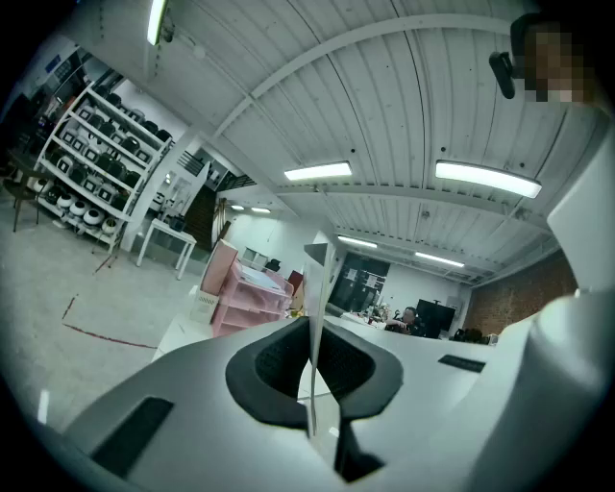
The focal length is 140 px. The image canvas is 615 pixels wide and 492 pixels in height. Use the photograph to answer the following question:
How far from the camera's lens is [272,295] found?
541mm

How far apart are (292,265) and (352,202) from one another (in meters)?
2.308

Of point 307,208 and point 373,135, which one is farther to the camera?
point 307,208

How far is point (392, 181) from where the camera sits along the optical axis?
1.986m

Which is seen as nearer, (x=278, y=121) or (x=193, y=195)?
(x=278, y=121)

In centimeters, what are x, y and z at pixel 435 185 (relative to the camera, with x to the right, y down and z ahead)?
(185.4, -87.3, 162.0)

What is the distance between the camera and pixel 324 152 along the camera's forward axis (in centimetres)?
205.3

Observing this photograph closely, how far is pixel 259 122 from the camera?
6.084ft

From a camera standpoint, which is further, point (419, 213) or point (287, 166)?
point (287, 166)

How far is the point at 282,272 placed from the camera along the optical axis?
4114mm

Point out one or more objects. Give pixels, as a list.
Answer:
- notebook (316, 287)

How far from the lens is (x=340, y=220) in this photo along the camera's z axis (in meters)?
4.120

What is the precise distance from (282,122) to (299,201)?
7.735ft

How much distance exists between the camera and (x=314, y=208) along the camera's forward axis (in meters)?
4.070

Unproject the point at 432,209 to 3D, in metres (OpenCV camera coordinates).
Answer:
(2.216, -0.639, 2.079)

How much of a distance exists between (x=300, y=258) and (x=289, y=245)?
612 millimetres

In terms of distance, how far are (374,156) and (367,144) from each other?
0.207 m

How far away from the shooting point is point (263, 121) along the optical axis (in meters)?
1.814
